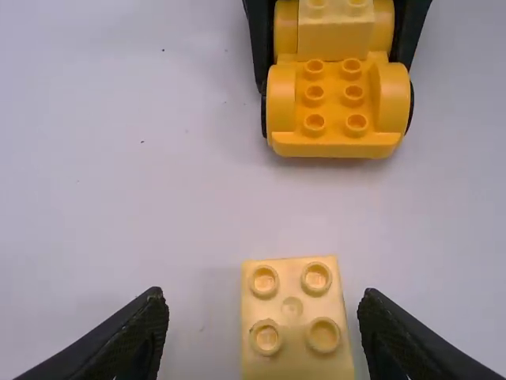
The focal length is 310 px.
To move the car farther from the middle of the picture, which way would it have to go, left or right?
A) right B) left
A
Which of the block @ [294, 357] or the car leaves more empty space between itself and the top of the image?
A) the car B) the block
B
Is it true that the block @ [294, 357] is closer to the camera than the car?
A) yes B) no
A
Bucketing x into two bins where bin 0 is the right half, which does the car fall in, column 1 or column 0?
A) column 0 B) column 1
A
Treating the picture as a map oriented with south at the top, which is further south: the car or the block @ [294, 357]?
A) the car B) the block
A
